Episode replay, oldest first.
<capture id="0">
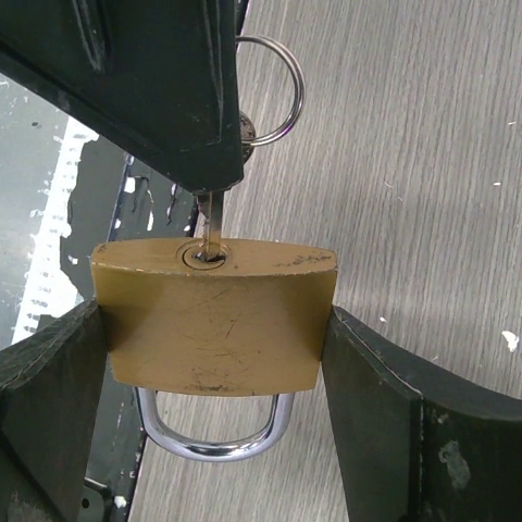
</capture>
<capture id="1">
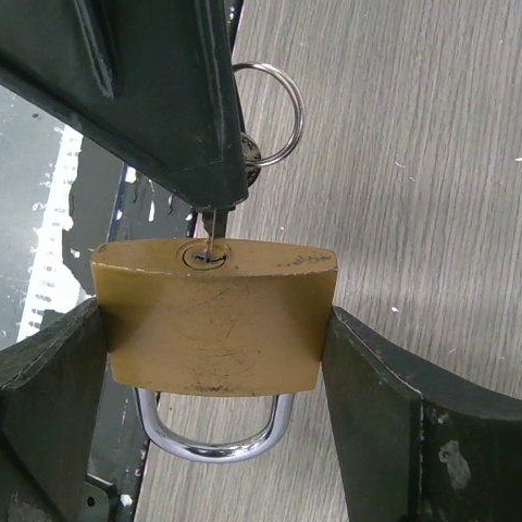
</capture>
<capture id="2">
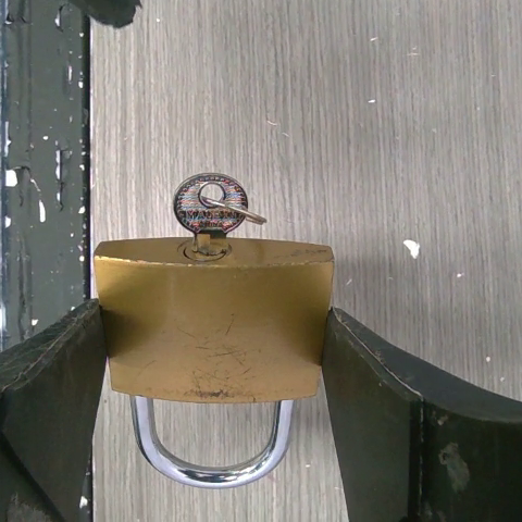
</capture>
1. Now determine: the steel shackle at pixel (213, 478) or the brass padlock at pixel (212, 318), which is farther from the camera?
the steel shackle
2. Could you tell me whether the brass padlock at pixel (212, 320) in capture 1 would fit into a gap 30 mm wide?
no
